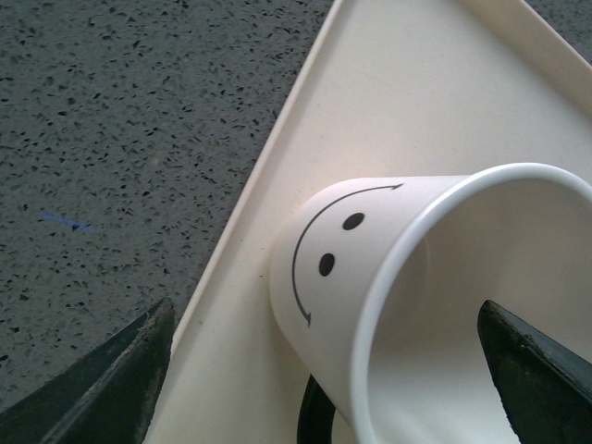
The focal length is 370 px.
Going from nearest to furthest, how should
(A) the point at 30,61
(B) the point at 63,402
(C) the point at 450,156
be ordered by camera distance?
(B) the point at 63,402 < (A) the point at 30,61 < (C) the point at 450,156

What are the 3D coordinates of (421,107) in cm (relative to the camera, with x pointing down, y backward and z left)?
(-5.9, -18.4, -6.3)

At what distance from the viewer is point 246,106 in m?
0.16

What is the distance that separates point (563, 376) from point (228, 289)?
0.390 ft

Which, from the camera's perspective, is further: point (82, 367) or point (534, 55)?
point (534, 55)

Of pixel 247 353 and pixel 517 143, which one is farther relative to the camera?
pixel 517 143

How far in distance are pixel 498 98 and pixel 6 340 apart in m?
0.25

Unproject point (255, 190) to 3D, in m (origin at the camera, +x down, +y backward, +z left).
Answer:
(-0.015, -0.158, 0.017)

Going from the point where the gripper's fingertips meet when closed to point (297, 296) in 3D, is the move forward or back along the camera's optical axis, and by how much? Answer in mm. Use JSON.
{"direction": "forward", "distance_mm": 18}

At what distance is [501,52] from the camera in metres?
0.20

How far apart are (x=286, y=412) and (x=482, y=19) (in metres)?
0.22

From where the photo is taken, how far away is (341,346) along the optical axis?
0.274 ft

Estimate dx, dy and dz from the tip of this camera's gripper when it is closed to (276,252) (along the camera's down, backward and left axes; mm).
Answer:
(-11, -57, 16)

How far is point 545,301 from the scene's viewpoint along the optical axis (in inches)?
5.25

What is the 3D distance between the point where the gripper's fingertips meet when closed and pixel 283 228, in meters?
0.07

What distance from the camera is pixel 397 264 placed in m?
0.08

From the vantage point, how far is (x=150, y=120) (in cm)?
14.5

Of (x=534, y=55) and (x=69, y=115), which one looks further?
(x=534, y=55)

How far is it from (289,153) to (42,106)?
95 mm

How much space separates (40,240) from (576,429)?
0.17m

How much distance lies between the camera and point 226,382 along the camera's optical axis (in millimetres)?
163

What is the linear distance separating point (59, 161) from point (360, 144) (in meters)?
0.12

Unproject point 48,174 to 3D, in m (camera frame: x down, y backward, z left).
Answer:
(-0.019, -0.134, 0.091)

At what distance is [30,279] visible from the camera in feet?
0.44

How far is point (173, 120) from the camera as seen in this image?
148 millimetres

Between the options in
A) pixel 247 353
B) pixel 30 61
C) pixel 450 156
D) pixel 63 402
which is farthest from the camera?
pixel 450 156

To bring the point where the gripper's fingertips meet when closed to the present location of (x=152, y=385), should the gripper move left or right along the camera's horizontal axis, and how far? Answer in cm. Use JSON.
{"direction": "left", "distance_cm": 4.2}
